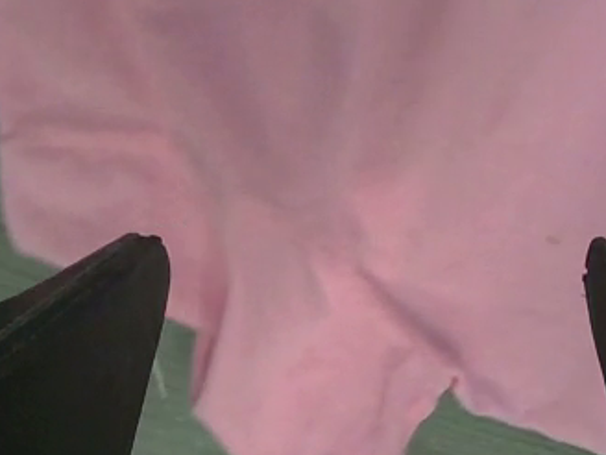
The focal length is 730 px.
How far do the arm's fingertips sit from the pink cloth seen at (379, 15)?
About 11.9 cm
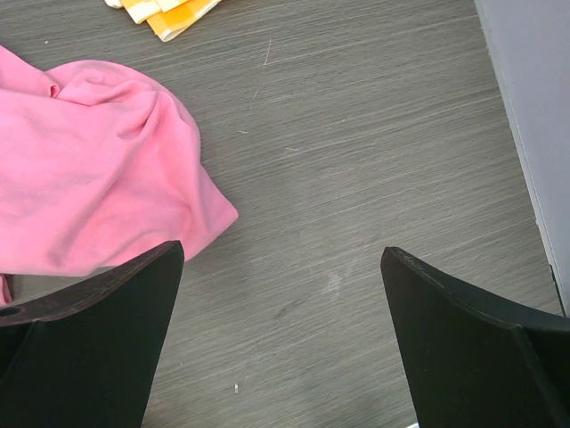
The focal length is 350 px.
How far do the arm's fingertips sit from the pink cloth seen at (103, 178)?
About 16.4 cm
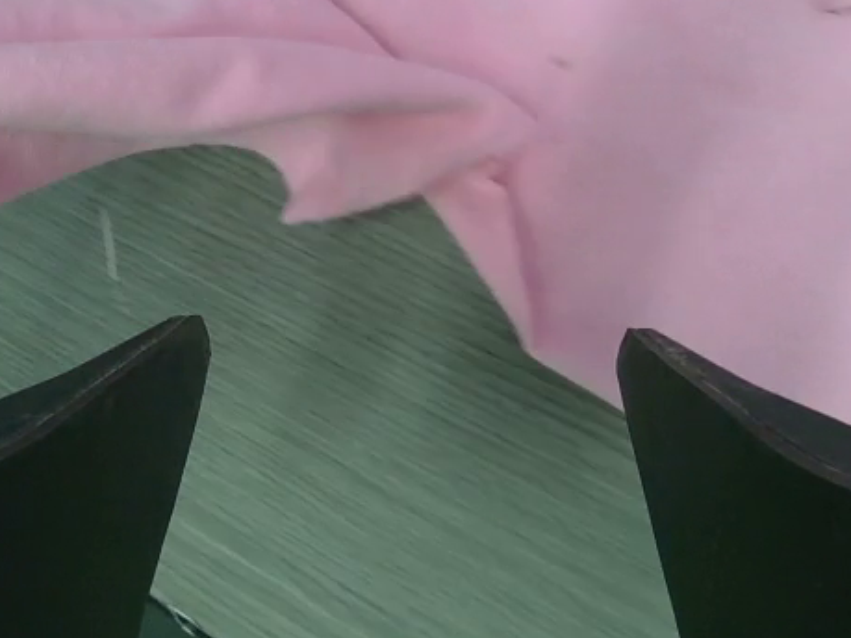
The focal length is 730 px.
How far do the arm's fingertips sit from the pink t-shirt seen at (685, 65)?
About 11.0 cm
